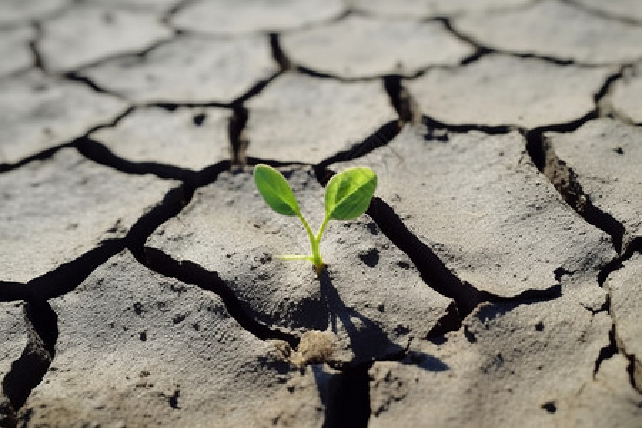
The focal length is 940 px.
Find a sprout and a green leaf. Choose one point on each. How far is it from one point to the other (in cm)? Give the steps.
Sprout: at (337, 201), depth ≈ 32.9 cm
Green leaf: at (350, 193), depth ≈ 32.7 cm
Difference across the image ≈ 0.5 cm
Depth difference = 32.9 − 32.7 = 0.2 cm
Straight-line distance = √(difference across the image² + depth difference²) = √(0.5² + 0.2²) = 0.5 cm
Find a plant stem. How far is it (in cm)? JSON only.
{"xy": [314, 243], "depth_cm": 33.8}
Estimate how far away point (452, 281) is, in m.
0.34
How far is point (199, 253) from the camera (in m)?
0.36
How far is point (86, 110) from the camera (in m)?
0.46
